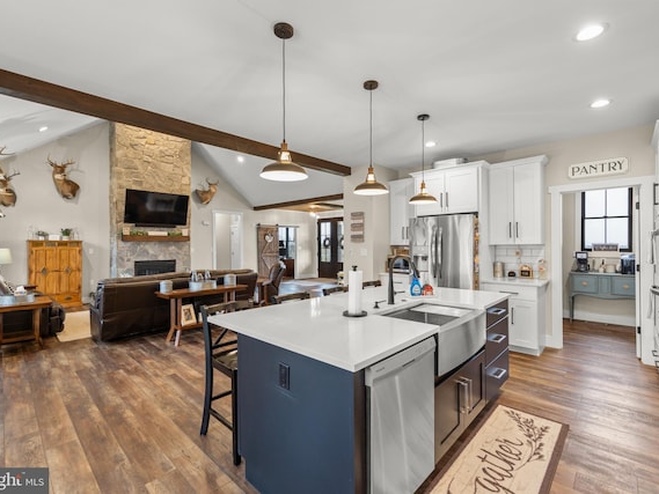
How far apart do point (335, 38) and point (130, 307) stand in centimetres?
426

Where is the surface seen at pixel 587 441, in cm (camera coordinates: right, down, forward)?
(177, 133, 225)

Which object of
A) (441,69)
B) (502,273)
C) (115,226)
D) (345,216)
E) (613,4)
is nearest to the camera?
(613,4)

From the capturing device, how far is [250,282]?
19.5ft

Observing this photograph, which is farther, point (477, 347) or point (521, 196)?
point (521, 196)

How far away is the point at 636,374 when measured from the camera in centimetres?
335

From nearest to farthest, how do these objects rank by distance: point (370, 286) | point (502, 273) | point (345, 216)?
point (370, 286)
point (502, 273)
point (345, 216)

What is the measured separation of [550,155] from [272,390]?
4.49m

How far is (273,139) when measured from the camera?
4.18 m

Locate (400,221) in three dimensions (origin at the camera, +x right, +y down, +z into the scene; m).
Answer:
(1.16, -0.41, 5.47)

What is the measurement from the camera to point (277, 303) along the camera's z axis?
2.80 metres

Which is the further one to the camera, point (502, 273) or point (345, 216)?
point (345, 216)

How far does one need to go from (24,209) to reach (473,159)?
8662mm

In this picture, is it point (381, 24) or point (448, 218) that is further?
point (448, 218)

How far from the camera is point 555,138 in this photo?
4.09 metres

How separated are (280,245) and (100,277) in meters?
6.34

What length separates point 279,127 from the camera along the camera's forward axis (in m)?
3.80

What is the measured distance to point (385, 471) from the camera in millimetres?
1470

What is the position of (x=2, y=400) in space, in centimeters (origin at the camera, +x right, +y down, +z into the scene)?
(-274, 129, 292)

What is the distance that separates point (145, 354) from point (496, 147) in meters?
5.18

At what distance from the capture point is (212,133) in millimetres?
3845

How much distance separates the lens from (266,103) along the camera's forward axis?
317 centimetres

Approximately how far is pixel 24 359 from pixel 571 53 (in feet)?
19.7
